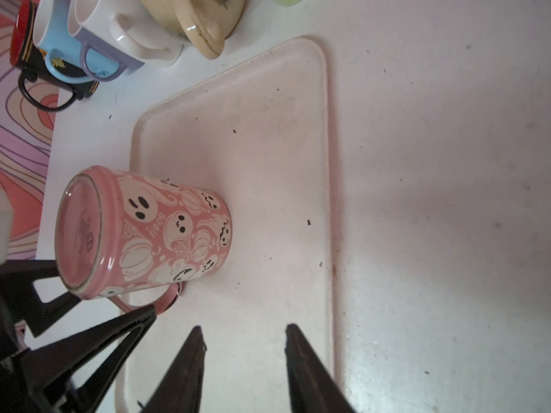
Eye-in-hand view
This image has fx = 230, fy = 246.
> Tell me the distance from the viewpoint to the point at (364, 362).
16.1cm
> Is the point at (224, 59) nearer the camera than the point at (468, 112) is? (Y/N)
N
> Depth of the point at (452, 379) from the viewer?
14.4cm
